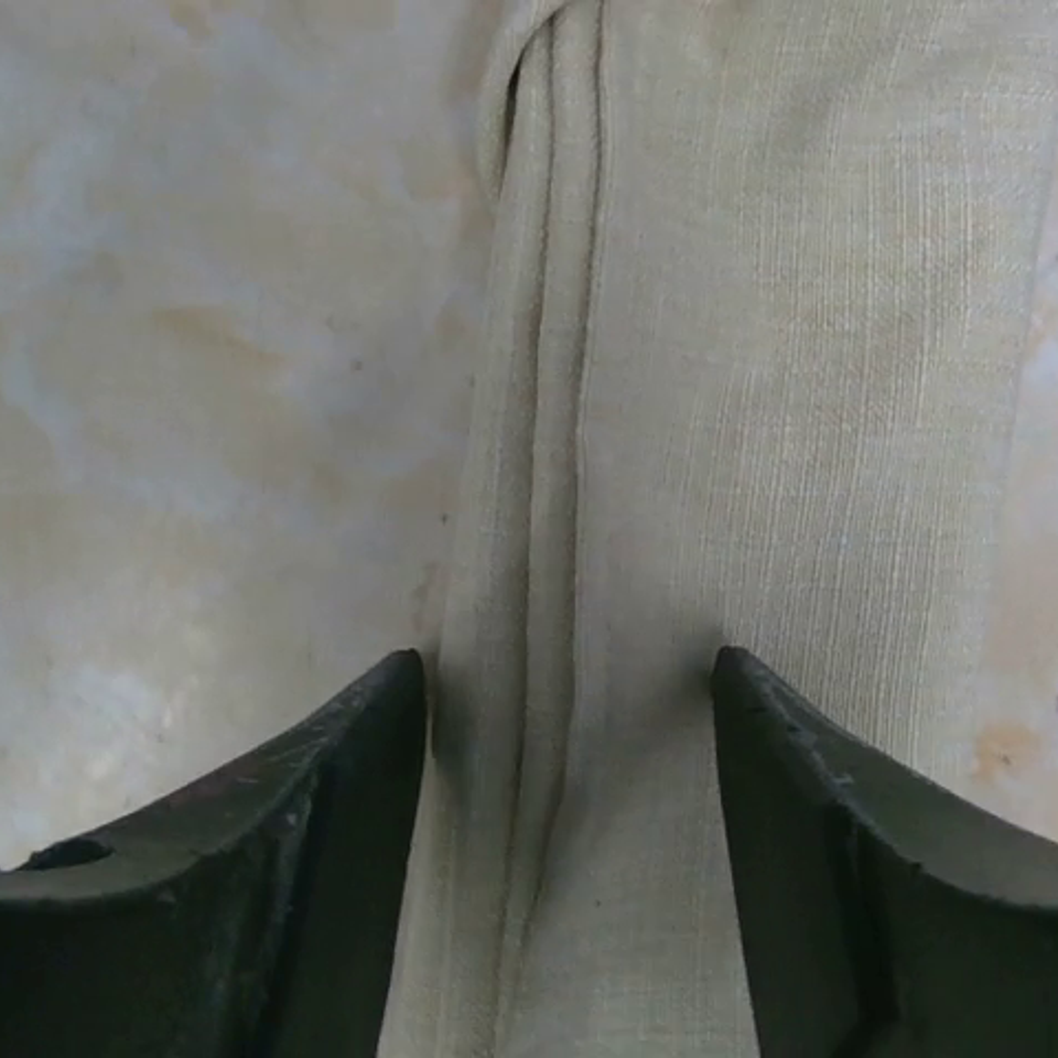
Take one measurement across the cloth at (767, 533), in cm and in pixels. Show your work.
Actual span ≈ 8.6 cm
Edges: (458, 501), (989, 557)
Span in the image = √((989 − 458)² + (557 − 501)²) = 534 px
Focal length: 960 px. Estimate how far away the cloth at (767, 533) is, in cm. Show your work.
Depth = focal length × actual span / span in the image = 960 × 8.6 / 534 = 15.5 cm
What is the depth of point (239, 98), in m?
0.14
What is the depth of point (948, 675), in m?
0.15
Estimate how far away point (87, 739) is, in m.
0.14
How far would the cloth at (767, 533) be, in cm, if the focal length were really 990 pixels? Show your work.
Depth = focal length × actual span / span in the image = 990 × 8.6 / 534 = 15.9 cm
